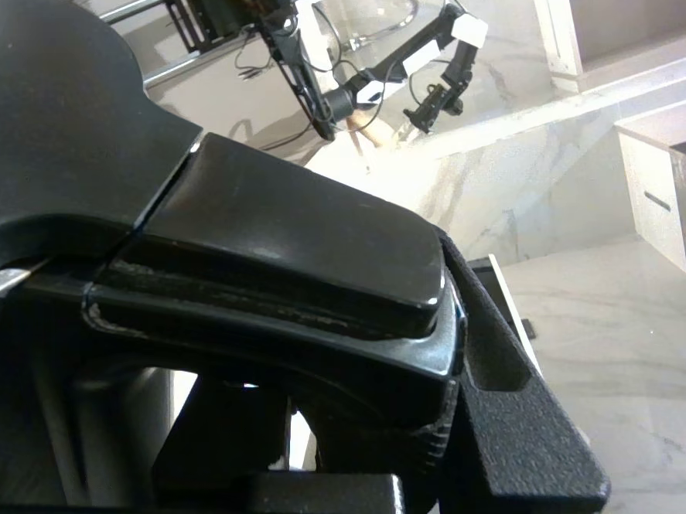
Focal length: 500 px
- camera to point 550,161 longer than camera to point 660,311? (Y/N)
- Y
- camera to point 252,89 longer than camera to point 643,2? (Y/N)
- N
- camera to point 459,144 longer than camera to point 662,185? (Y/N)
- Y
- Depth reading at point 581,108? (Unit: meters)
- about 1.4 m
